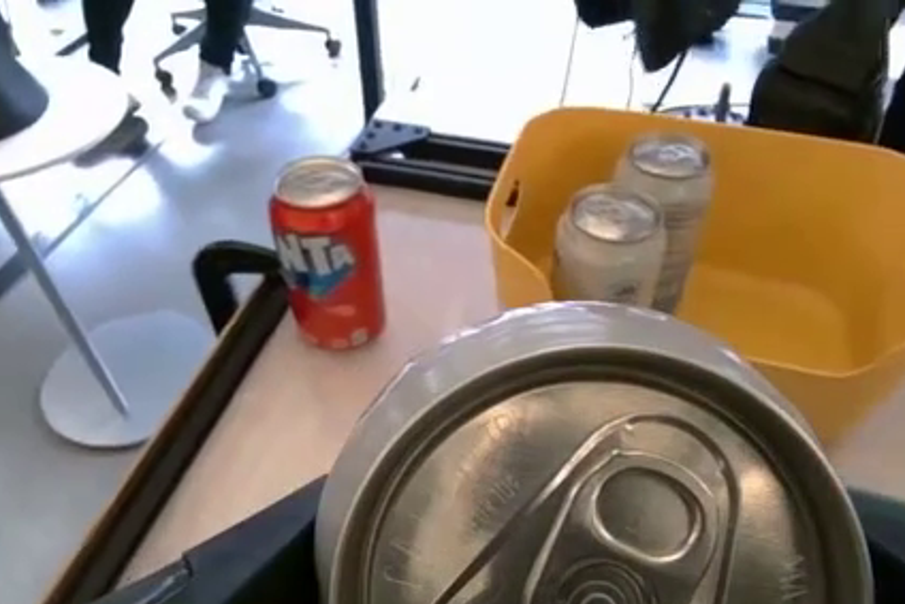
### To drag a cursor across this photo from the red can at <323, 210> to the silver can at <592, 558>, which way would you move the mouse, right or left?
right

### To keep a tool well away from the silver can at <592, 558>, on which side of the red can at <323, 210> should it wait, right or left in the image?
left

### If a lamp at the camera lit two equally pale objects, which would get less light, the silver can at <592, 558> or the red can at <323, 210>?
the red can

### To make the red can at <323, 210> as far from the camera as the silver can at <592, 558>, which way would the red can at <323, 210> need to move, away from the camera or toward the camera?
toward the camera

